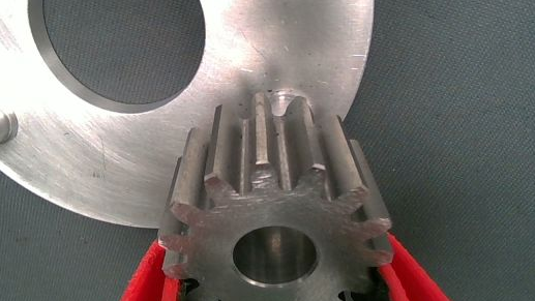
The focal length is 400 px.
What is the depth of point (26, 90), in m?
0.118
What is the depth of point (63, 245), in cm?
15.6
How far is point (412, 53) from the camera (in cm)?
10.7
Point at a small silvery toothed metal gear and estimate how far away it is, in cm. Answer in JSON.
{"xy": [275, 222], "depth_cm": 6.8}
